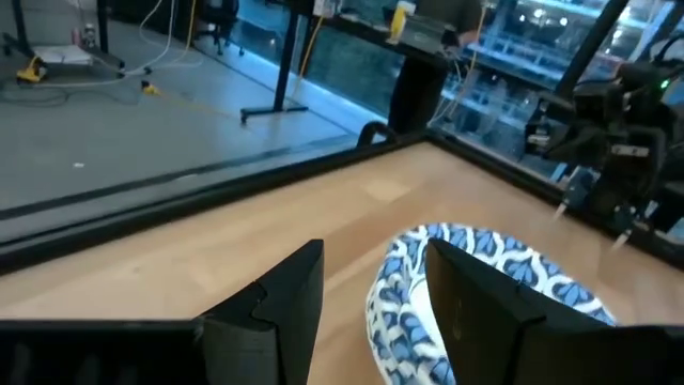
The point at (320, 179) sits 52.1 centimetres from the camera.
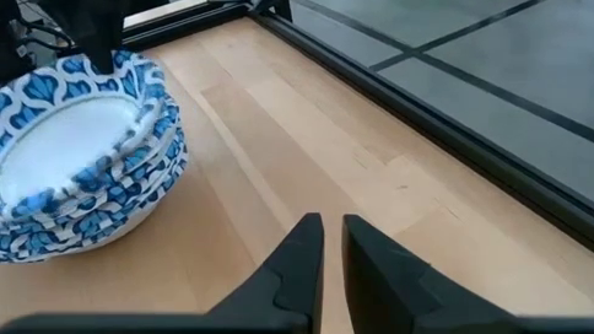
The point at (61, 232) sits 25.7 centimetres from the camera.
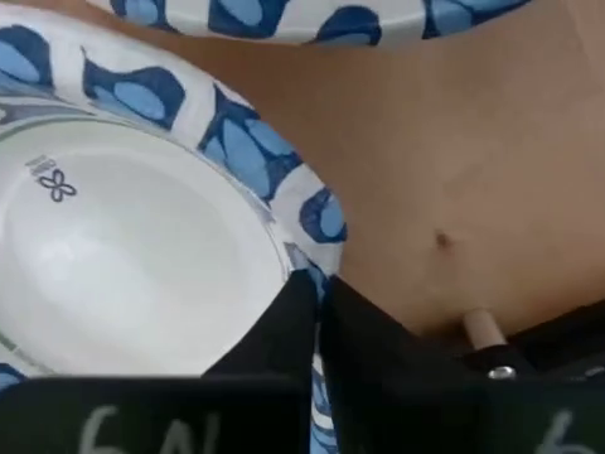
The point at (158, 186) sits 13.4 centimetres from the camera.
